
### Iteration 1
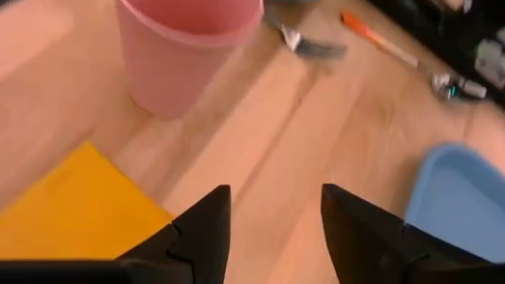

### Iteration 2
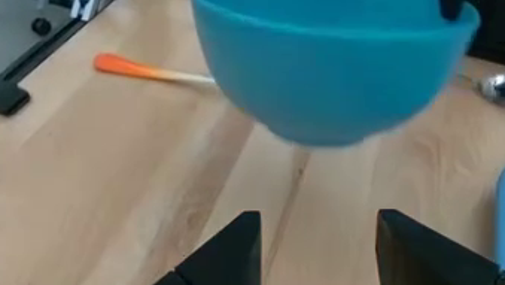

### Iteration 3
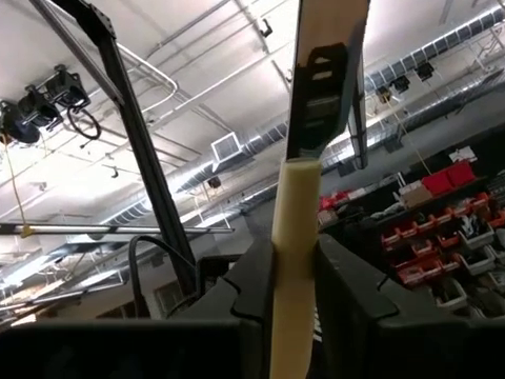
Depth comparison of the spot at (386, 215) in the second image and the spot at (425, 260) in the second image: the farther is the spot at (386, 215) in the second image.
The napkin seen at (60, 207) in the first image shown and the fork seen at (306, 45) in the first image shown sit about 26.5 cm from each other.
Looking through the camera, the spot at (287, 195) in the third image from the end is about 25.6 cm away.
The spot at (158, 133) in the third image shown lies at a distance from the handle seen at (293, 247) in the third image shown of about 364.8 cm.
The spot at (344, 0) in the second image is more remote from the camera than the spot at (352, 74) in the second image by 9.4 cm.
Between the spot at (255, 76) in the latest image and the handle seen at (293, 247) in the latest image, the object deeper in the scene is the spot at (255, 76) in the latest image.
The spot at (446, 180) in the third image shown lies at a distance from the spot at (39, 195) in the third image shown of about 387.1 cm.
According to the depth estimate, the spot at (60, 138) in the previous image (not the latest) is 33.9 cm from the camera.
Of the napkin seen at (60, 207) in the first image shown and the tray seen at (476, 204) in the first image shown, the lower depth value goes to the napkin.
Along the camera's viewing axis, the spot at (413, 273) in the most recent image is 203.3 cm out.
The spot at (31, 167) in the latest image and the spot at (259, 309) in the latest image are 385.8 cm apart.
